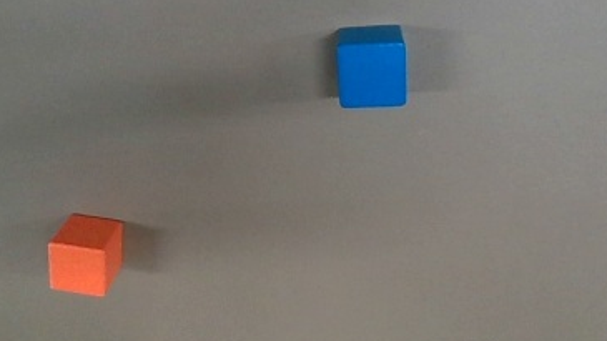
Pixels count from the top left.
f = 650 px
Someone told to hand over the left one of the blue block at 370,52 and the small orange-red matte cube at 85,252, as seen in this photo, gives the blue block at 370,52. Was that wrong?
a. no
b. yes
b. yes

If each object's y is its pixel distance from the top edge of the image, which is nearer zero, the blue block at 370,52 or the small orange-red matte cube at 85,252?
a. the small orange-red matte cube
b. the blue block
b. the blue block

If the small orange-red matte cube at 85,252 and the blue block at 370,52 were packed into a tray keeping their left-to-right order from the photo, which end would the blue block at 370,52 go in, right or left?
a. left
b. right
b. right

